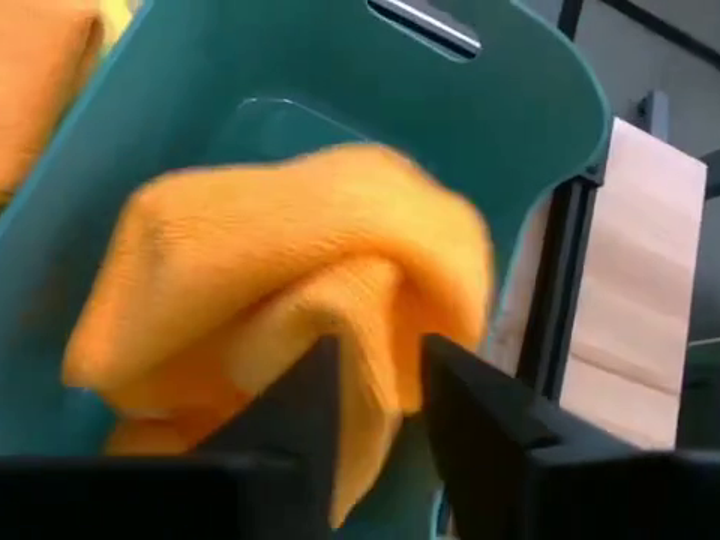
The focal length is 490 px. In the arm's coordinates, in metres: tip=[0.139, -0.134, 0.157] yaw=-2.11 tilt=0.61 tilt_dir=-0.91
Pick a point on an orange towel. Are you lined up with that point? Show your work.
Orange towel: at (380, 306)
Going straight down, the gripper lands at: (375, 355)
Error right in the image ≈ 0.002 m
Error up in the image ≈ 0.012 m
Image right, in the arm's axes = (cos(yaw), sin(yaw)) = (cos(-2.11), sin(-2.11)) = (-0.513, -0.858)
Image up, in the arm's axes = (-sin(yaw), cos(yaw)) = (0.858, -0.513)
Move = error right × image right + error up × image up = 0.002 × (-0.513, -0.858) + 0.012 × (0.858, -0.513) = (0.009, -0.008) m
Target = tip + move = (0.139, -0.134) + (0.009, -0.008) = (0.148, -0.142) m
Distance to move = √(0.009² + (-0.008)²) = 0.012 m
Lined up (within 0.02 m)? 0.012 < 0.02, so yes
